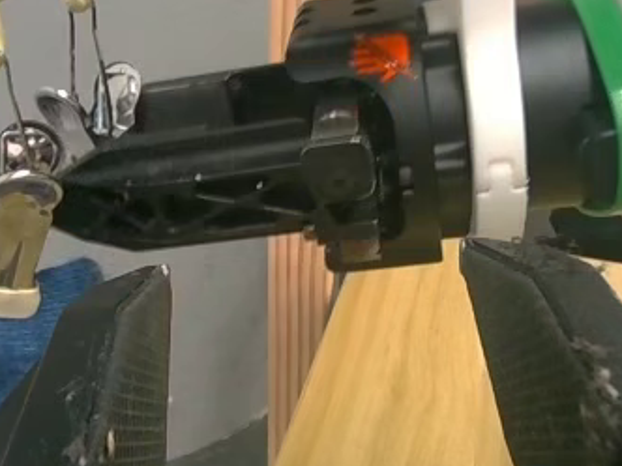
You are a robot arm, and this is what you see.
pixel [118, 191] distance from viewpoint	14.7cm.
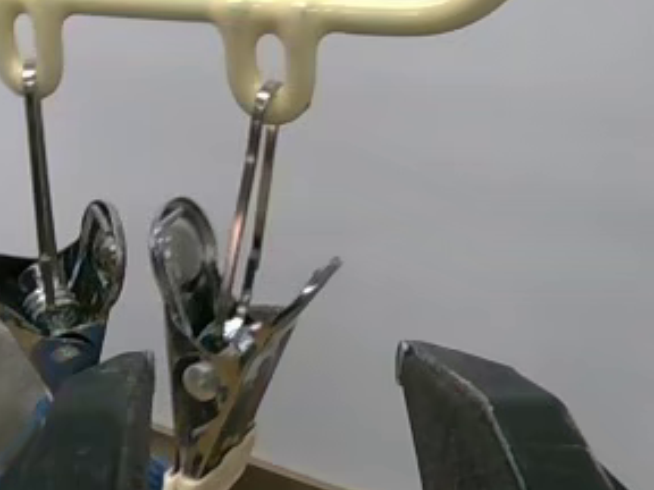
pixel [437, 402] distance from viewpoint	9.3cm.
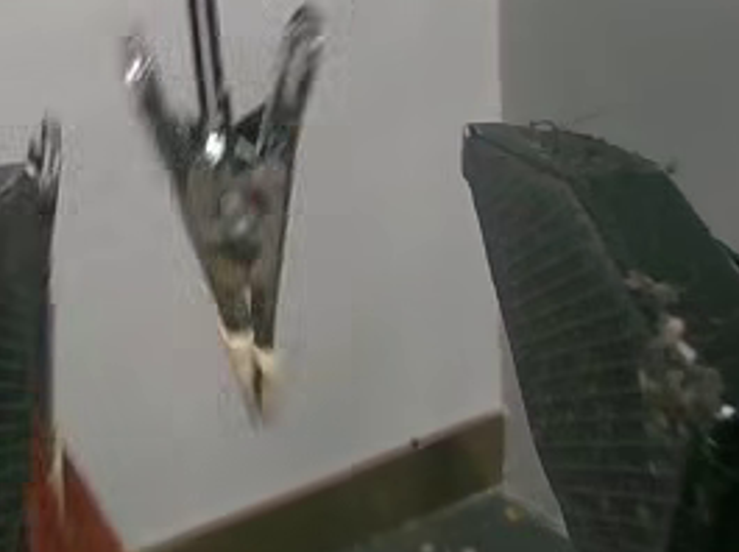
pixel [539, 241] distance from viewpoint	9.4cm.
